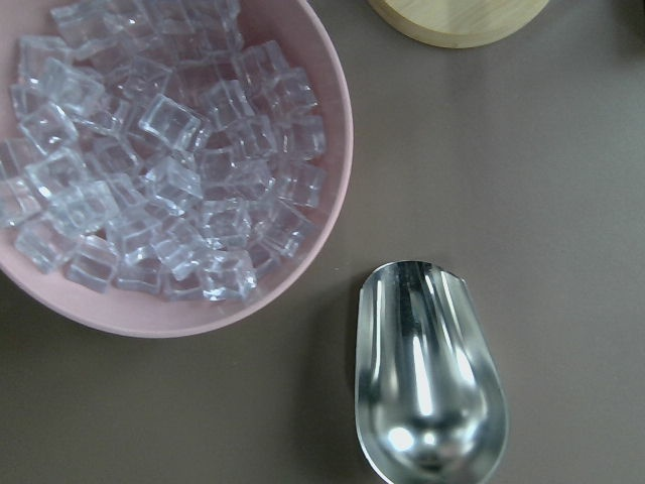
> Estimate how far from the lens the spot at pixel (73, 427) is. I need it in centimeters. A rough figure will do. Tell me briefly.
35cm, roughly.
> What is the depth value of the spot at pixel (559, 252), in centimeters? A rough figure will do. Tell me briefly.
Depth: 37cm.
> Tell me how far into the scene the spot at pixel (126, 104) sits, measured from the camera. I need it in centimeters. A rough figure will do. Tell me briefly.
Estimated at 31cm.
